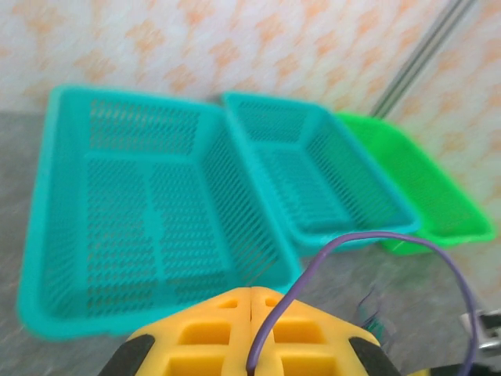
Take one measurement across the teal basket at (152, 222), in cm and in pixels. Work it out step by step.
True span ≈ 26.4 cm
Edge pixels: (32, 208), (286, 240)
Span in pixels = √((286 - 32)² + (240 - 208)²) = 256 px
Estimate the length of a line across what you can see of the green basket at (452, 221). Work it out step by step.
True span ≈ 37.4 cm
Edge pixels: (344, 113), (467, 242)
Span in pixels = √((467 - 344)² + (242 - 113)²) = 178 px
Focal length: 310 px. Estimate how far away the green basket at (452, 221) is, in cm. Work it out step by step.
Depth = focal length · true span / span in pixels = 310 · 37.4 / 178 = 65.1 cm
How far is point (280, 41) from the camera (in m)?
0.591
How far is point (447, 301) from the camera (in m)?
0.556
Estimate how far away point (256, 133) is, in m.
0.659
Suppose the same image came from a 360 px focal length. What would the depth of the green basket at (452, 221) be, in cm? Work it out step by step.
Depth = focal length · true span / span in pixels = 360 · 37.4 / 178 = 75.6 cm
